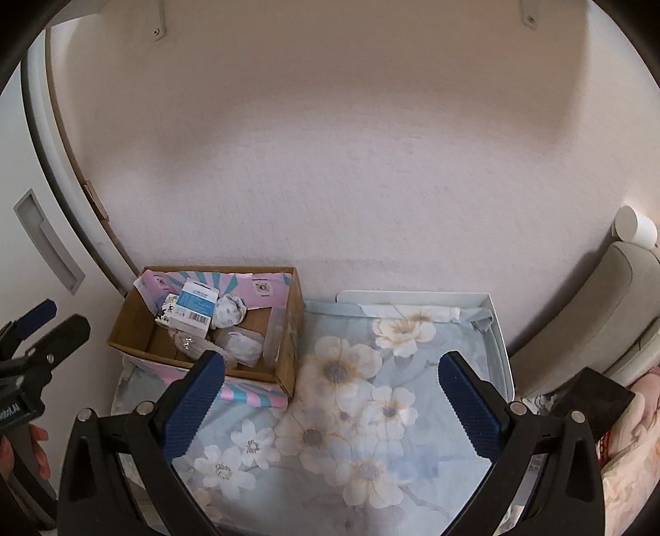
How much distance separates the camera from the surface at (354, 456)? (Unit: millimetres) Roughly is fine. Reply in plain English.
It's 278 mm away.
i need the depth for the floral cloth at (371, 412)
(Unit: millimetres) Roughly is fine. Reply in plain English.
Somewhere near 320 mm.
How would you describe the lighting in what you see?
Soft indoor light, with shadows on the wall
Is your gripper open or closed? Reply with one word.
Open
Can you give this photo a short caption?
A cardboard box of small items sits on a flower-patterned cloth beside a pale wall.
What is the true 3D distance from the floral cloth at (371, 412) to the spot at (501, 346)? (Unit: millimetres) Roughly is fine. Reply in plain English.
roughly 245 mm
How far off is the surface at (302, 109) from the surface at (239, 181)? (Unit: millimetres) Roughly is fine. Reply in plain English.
About 127 mm, straight-line.
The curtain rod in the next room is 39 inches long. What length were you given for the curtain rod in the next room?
The curtain rod is 39 inches long.
